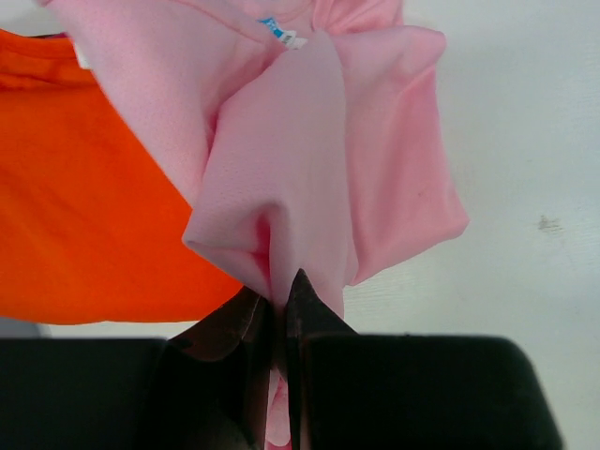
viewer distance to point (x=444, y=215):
0.289 metres.
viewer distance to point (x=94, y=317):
0.283 metres.
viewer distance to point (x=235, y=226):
0.106 metres.
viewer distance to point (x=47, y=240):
0.268 metres.
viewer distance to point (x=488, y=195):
0.298 metres.
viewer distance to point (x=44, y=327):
0.379 metres.
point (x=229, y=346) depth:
0.071 metres.
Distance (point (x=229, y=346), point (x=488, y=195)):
0.289 metres.
